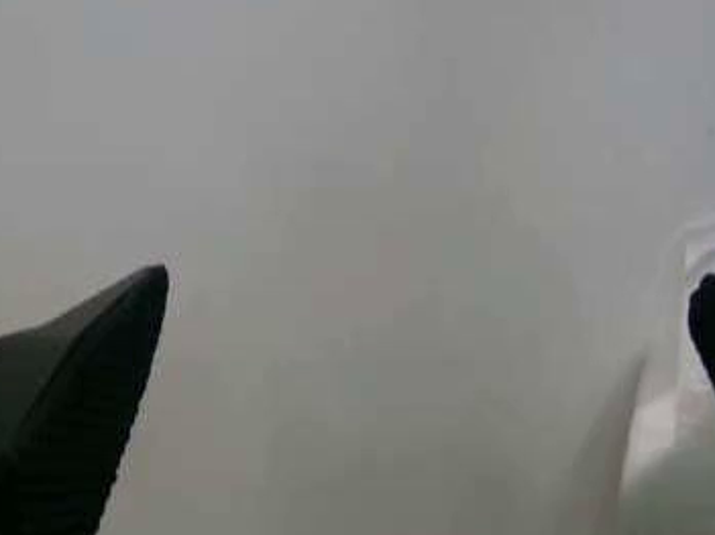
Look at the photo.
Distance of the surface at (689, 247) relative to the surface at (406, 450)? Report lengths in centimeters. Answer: Roughly 22cm.
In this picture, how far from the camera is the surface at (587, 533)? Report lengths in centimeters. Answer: Close to 47cm.
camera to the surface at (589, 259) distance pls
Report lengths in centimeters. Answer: Roughly 43cm.
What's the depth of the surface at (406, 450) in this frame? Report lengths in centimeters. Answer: About 47cm.
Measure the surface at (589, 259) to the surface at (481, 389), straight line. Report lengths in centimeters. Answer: Looks like 10cm.
